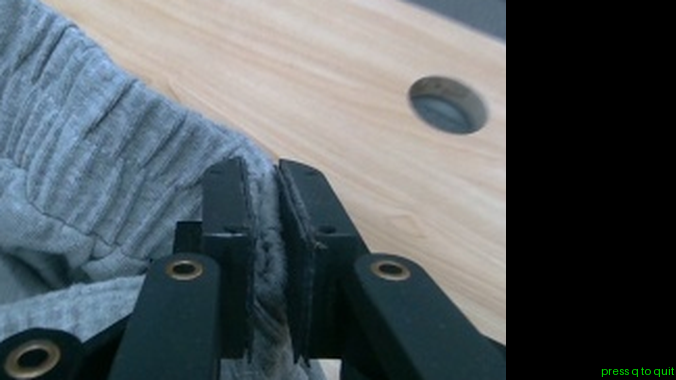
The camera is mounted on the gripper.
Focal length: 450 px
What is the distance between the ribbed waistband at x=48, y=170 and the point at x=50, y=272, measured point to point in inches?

1.5

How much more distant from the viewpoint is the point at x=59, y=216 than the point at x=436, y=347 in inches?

3.9

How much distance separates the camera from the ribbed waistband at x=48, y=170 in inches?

6.1

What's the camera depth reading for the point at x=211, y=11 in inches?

12.7

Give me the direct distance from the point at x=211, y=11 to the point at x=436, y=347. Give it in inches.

12.2

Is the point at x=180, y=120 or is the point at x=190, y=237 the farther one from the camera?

point at x=180, y=120

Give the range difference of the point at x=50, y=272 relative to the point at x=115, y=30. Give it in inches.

-5.5

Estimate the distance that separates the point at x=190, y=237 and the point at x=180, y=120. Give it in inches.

2.3

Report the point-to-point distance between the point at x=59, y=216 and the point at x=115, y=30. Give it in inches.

7.5

